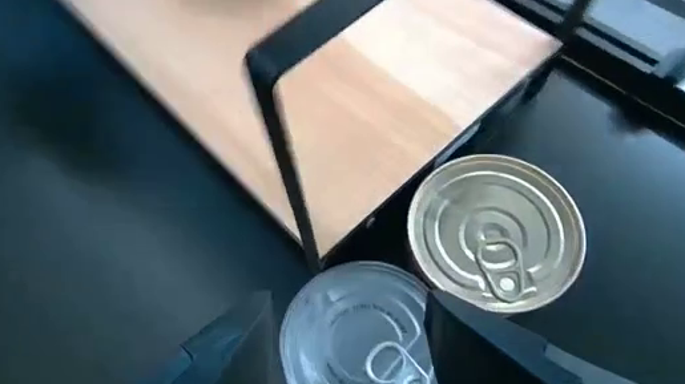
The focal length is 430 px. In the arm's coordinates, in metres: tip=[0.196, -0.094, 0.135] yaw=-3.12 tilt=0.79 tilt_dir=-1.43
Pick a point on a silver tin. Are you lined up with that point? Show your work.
Silver tin: at (361, 347)
Spot straight below the gripper: (363, 366)
Gap right in the picture ≈ -0.001 m
Gap up in the picture ≈ 0.009 m
Picture right, in the arm's axes = (cos(yaw), sin(yaw)) = (cos(-3.12), sin(-3.12)) = (-1.000, -0.022)
Picture up, in the arm's axes = (-sin(yaw), cos(yaw)) = (0.022, -1.000)
Move = gap right × picture right + gap up × picture up = -0.001 × (-1.000, -0.022) + 0.009 × (0.022, -1.000) = (0.001, -0.009) m
New position = tip + move = (0.196, -0.094) + (0.001, -0.009) = (0.197, -0.103) m
Distance to move = √(0.001² + (-0.009)²) = 0.009 m
Lined up (within 0.02 m)? 0.009 < 0.02, so yes
